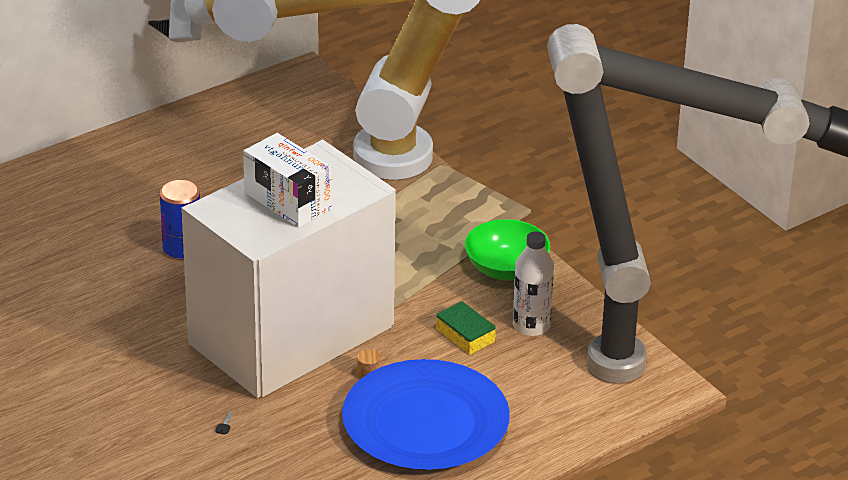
Input: Along its longest axis, how long is the sponge at 465,327?
Output: 0.1 m.
Input: Range to the sponge at 465,327?
Output: 4.2 m.
